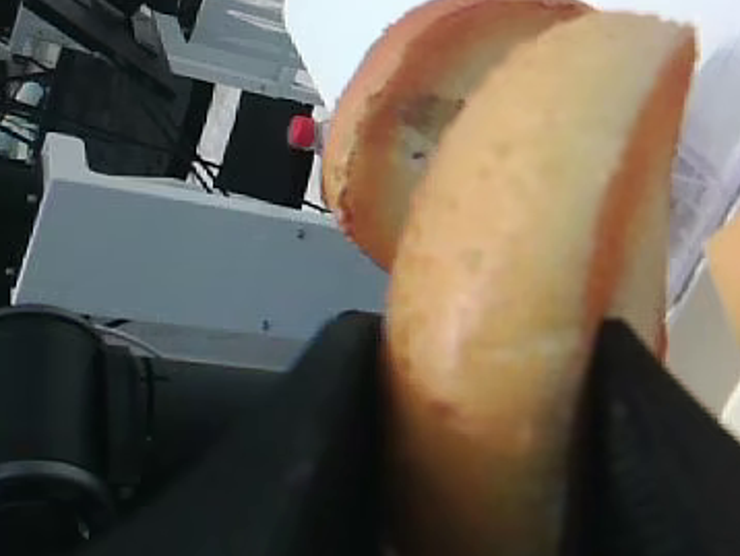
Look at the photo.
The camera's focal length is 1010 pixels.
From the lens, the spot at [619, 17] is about 12 cm away.
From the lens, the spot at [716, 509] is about 8 cm away.
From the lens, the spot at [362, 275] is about 98 cm away.
